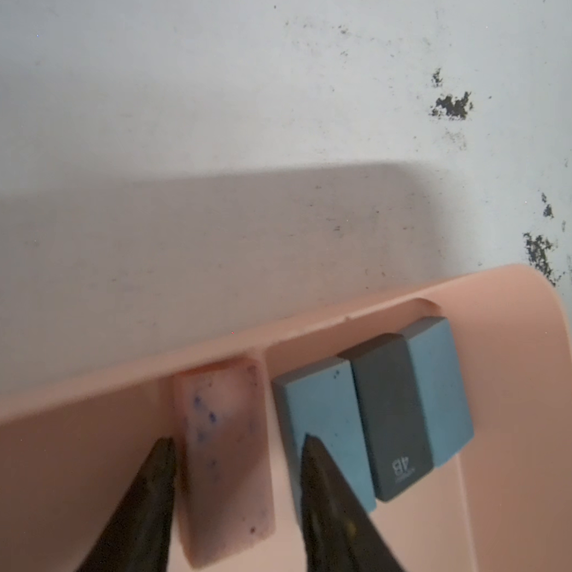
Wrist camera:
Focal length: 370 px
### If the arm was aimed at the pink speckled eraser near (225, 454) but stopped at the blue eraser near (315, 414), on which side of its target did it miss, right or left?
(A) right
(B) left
(A)

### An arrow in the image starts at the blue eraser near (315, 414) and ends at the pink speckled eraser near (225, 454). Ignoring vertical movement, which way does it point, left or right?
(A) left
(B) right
(A)

